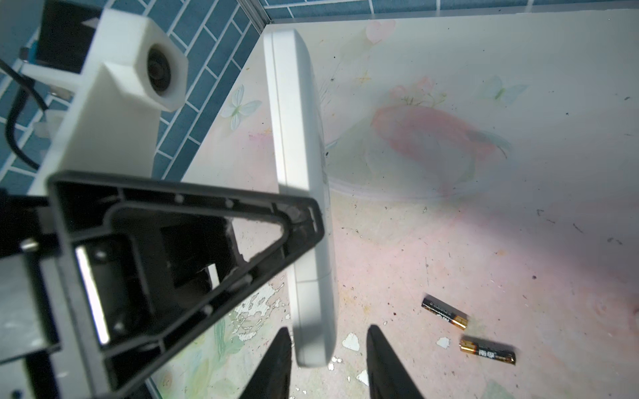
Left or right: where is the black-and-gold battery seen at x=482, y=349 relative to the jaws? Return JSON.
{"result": "right"}

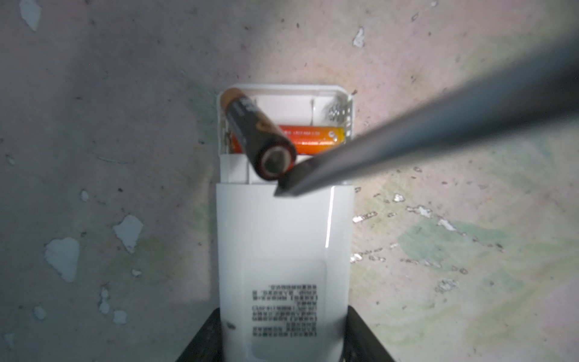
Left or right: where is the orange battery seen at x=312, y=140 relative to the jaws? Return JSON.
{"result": "right"}

